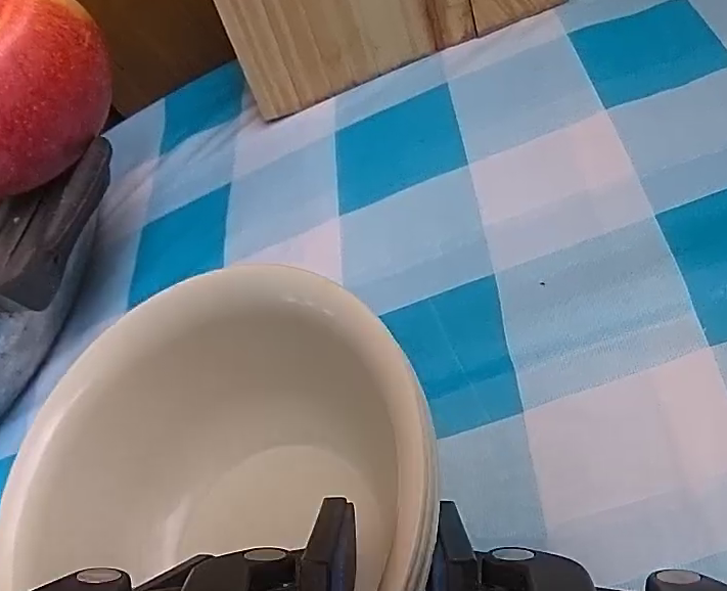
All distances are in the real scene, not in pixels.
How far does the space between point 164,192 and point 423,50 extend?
15.2cm

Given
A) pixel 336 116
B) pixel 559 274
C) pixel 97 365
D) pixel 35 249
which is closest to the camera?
pixel 97 365

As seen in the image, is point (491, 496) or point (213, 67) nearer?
point (491, 496)

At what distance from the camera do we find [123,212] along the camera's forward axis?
399mm

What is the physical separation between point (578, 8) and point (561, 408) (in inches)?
7.81

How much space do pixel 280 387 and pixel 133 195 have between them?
10.54 inches

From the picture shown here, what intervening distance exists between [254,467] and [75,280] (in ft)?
0.697

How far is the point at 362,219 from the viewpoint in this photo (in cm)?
30.1

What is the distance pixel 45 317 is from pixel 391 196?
0.165 metres

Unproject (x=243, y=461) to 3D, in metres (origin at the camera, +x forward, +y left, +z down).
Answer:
(0.179, 0.029, 0.040)

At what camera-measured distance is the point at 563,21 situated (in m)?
0.317

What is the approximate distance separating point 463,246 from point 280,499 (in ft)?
0.420

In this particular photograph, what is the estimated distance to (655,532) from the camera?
0.578 ft

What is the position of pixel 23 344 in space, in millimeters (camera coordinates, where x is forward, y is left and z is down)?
(319, 153, 20)

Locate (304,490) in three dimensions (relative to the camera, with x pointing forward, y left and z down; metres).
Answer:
(0.167, 0.013, 0.043)

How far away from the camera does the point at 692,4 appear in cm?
28.6

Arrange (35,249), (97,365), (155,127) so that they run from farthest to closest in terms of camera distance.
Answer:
(155,127) → (35,249) → (97,365)

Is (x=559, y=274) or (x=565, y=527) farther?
(x=559, y=274)

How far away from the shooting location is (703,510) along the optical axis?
17.3cm

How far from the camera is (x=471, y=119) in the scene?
12.00 inches

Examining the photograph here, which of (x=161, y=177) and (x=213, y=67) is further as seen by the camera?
(x=213, y=67)

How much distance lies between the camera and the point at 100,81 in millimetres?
277

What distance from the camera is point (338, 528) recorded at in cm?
11.7
